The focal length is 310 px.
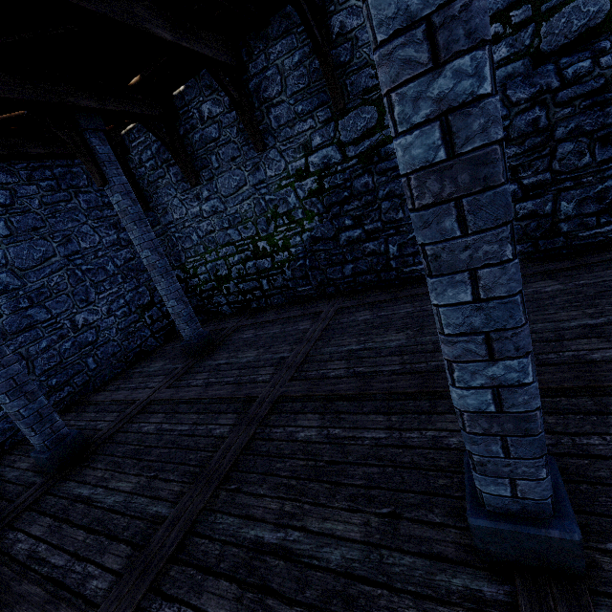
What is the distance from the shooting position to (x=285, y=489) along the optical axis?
298cm

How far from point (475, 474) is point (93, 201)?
10434 mm

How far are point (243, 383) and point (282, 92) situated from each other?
6200 millimetres

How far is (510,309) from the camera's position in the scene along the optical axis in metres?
1.32

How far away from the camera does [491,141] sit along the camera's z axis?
3.64ft

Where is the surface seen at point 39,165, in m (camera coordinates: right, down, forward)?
(-6.59, -3.46, 7.57)

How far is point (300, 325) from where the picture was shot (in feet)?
22.5

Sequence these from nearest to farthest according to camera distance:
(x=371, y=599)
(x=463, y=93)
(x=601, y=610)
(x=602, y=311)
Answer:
1. (x=463, y=93)
2. (x=601, y=610)
3. (x=371, y=599)
4. (x=602, y=311)

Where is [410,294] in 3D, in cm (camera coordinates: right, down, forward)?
(213, -24, 623)

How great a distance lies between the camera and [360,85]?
6.10 m

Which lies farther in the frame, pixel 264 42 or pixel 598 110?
pixel 264 42

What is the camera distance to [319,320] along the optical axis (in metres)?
6.63

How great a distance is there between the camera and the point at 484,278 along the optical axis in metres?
1.31

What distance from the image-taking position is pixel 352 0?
18.4 ft

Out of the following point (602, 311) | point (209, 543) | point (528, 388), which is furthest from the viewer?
point (602, 311)

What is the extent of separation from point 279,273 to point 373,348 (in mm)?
4547

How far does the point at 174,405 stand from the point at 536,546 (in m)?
5.20

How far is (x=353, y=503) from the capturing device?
2604 millimetres

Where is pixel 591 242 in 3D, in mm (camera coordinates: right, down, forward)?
(4879, -1087, 5230)

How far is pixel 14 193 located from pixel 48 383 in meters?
4.44

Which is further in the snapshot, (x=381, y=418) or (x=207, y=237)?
(x=207, y=237)

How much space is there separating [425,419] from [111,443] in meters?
4.89

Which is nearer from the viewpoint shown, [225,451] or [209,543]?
[209,543]
